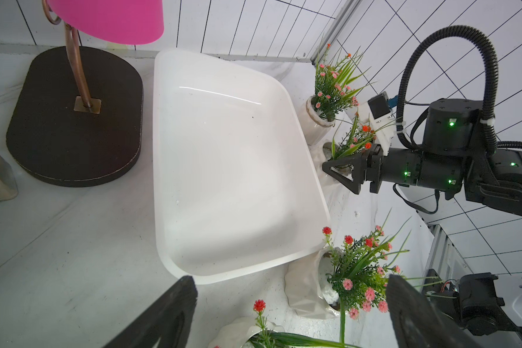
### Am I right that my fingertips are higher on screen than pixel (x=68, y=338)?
Yep.

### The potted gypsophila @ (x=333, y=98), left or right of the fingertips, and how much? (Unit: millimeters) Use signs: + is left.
-108

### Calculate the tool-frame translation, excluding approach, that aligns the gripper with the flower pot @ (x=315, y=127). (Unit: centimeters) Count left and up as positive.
-7.1, -3.6

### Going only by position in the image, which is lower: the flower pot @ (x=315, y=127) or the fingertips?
The fingertips.

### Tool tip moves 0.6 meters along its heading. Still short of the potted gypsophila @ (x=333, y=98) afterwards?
Nope.

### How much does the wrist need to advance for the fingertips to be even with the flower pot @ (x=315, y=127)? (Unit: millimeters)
394

